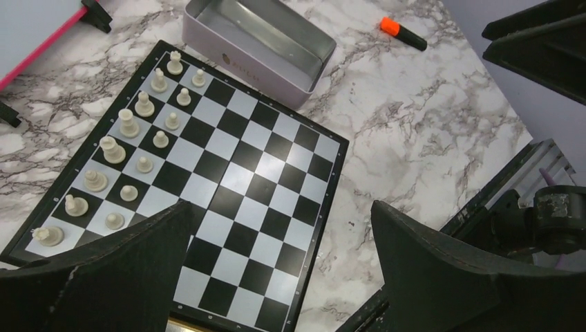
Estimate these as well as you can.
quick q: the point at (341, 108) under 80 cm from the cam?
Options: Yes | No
Yes

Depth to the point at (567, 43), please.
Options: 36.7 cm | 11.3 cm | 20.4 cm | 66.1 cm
20.4 cm

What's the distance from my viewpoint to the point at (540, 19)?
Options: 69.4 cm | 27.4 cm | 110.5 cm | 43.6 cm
27.4 cm

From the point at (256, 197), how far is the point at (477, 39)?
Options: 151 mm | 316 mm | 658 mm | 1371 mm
658 mm

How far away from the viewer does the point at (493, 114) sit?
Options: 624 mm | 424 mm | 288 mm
624 mm

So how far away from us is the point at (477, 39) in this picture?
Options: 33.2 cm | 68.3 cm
68.3 cm

